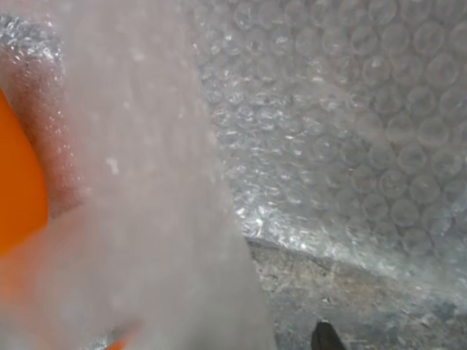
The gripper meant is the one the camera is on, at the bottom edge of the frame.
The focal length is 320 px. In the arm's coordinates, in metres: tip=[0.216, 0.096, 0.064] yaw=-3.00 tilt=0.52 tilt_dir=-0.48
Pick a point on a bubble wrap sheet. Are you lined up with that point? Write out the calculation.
Bubble wrap sheet: pixel (454, 44)
Where the gripper would land: (314, 263)
Error right in the image ≈ 0.046 m
Error up in the image ≈ 0.083 m
Image right, in the arm's axes = (cos(yaw), sin(yaw)) = (cos(-3.00), sin(-3.00)) = (-0.990, -0.141)
Image up, in the arm's axes = (-sin(yaw), cos(yaw)) = (0.141, -0.990)
Move = error right · image right + error up · image up = 0.046 · (-0.990, -0.141) + 0.083 · (0.141, -0.990) = (-0.034, -0.089) m
New position = tip + move = (0.216, 0.096) + (-0.034, -0.089) = (0.182, 0.007) m
Distance to move = √((-0.034)² + (-0.089)²) = 0.095 m
Lined up (within 0.02 m)? 0.095 ≥ 0.02, so no
